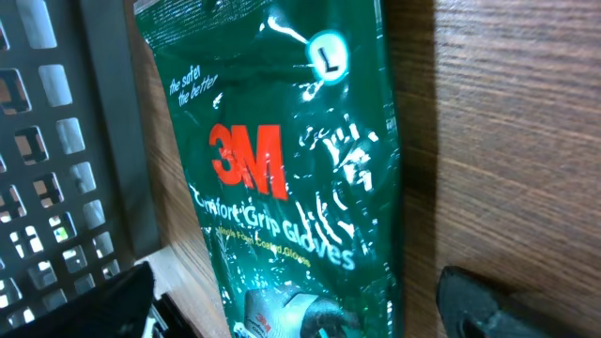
1. If you measured from the camera, would the surface at (x=493, y=122) or the surface at (x=112, y=267) be closer? Tell me briefly.
The surface at (x=493, y=122) is closer.
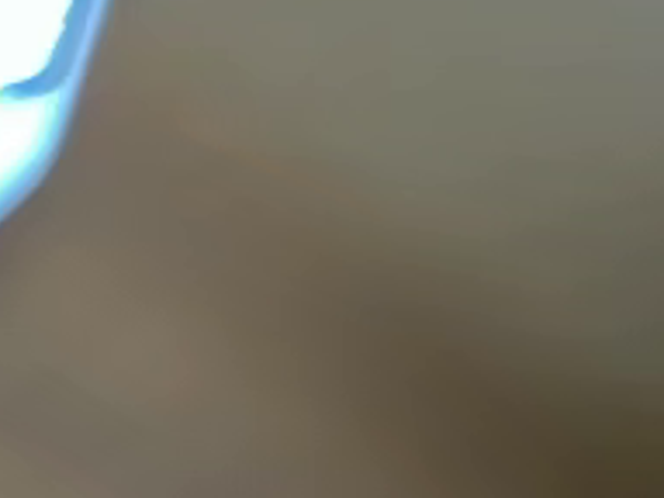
2. If you measured from the camera, would the surface at (x=447, y=257) or the surface at (x=12, y=465) be closer? Tell me briefly.
The surface at (x=12, y=465) is closer.
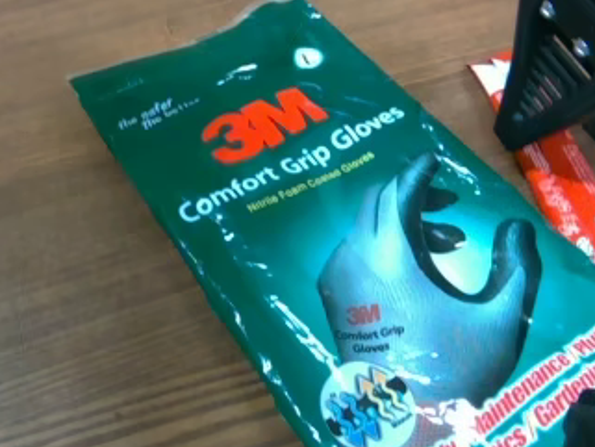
3. If you measured from the camera, would the surface at (x=251, y=123) or the surface at (x=97, y=412) be closer? Tell me briefly.
The surface at (x=97, y=412) is closer.
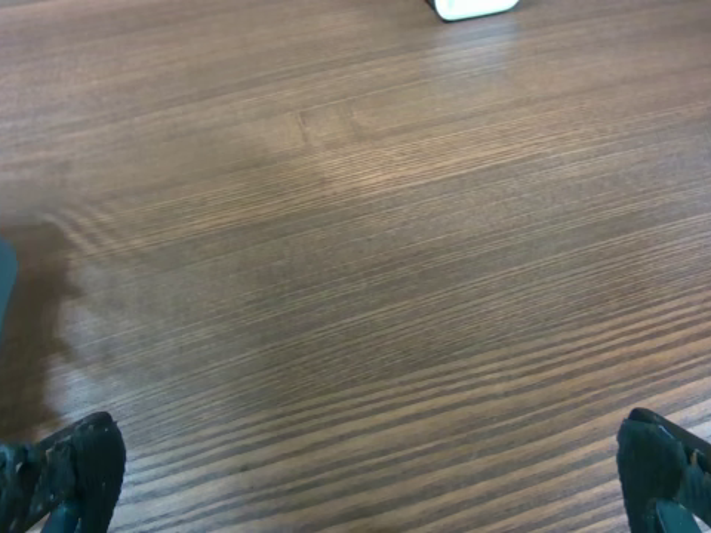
4. If you measured from the camera, would the surface at (x=504, y=151) or the surface at (x=8, y=128) be closer? Tell me briefly.
The surface at (x=504, y=151) is closer.
